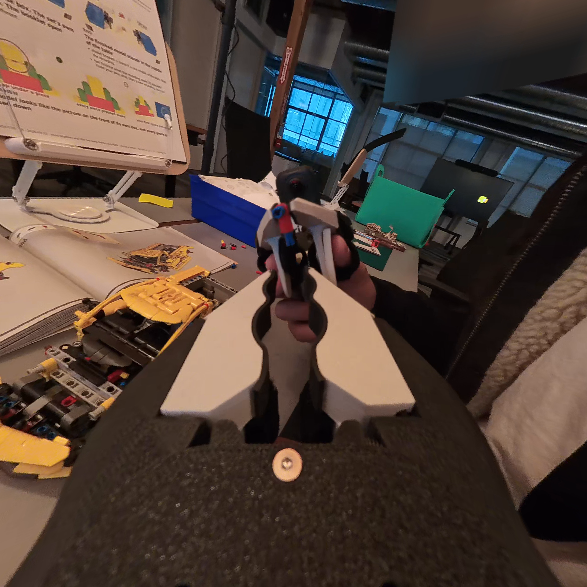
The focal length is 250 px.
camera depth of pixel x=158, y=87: 44.1 cm
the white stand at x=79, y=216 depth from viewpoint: 44.4 cm
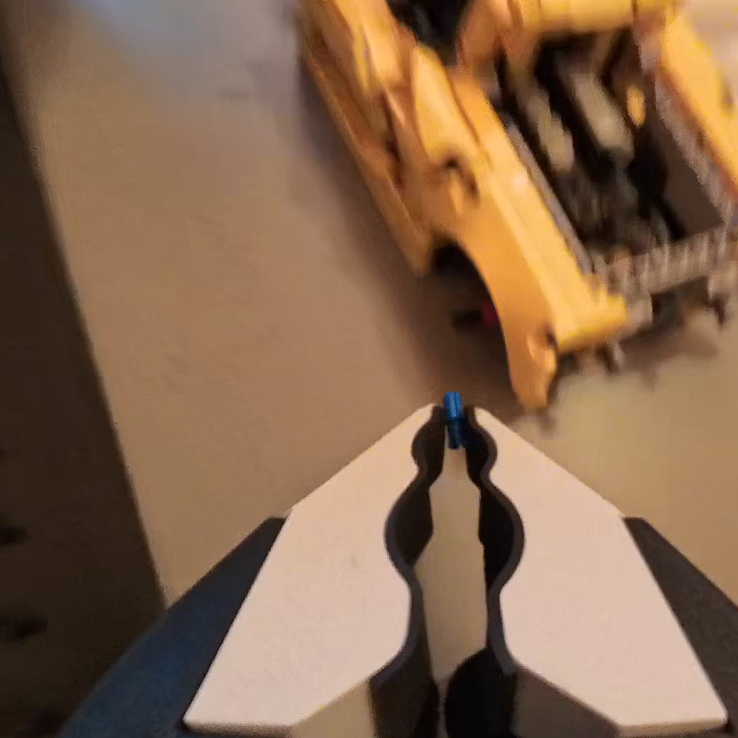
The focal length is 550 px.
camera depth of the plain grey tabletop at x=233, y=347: 18.6 cm
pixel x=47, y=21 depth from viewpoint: 23.1 cm
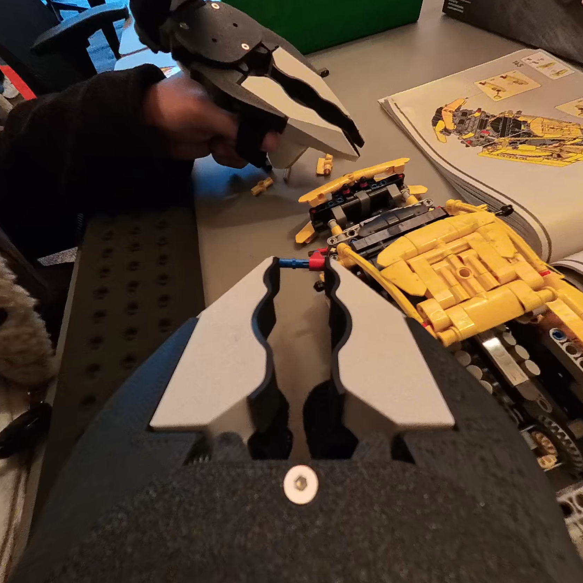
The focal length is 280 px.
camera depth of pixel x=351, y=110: 33.3 cm
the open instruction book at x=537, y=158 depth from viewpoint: 21.9 cm
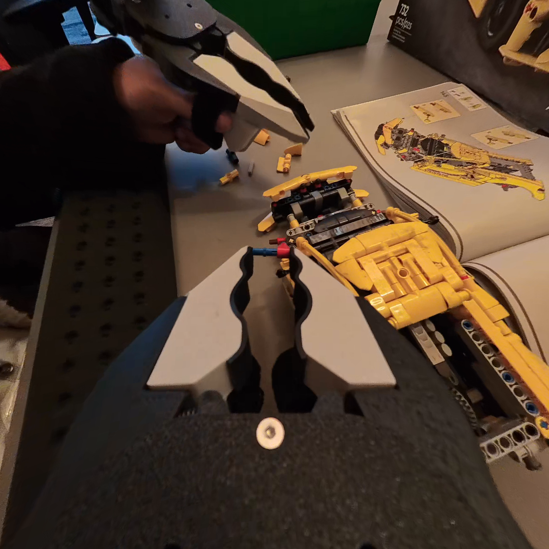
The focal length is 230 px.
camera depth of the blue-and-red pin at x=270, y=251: 14.6 cm
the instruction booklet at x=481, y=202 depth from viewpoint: 20.8 cm
